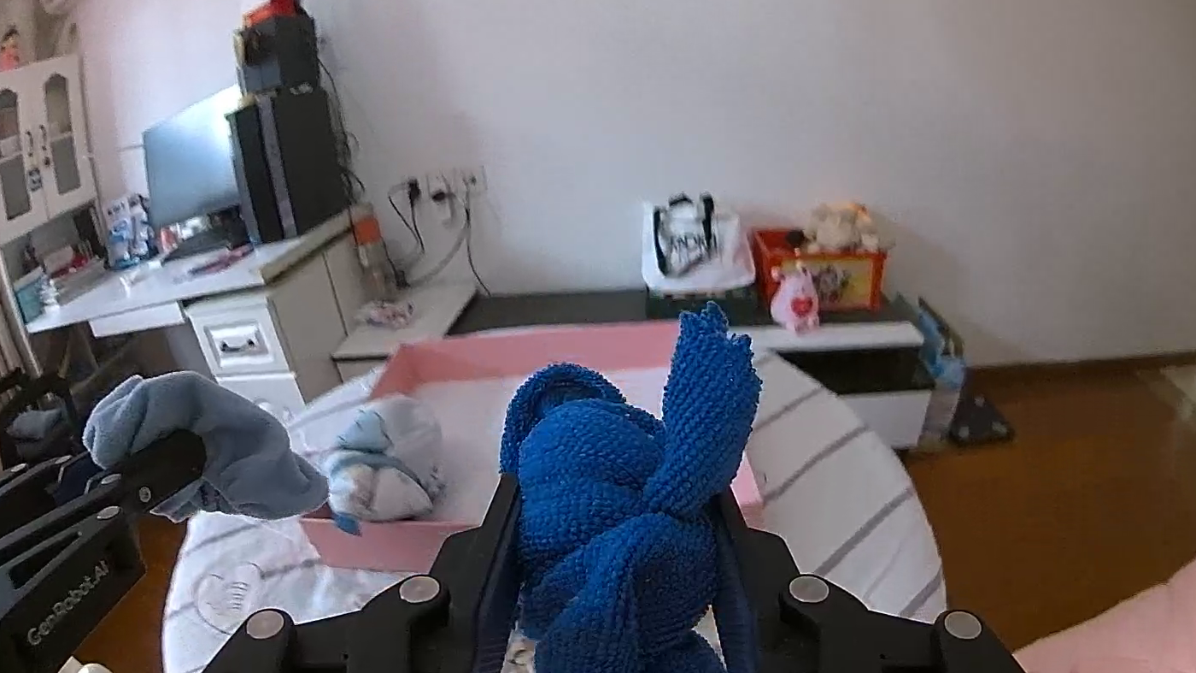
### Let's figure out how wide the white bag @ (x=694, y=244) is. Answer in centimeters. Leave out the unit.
26.4

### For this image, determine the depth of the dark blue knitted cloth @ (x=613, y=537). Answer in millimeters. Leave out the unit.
87

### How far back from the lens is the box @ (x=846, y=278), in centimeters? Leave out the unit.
123.0

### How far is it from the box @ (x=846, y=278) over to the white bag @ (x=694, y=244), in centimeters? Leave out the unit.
39.8

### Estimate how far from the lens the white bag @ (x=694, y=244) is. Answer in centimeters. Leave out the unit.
127.1

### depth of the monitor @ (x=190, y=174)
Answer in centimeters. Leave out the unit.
113.8

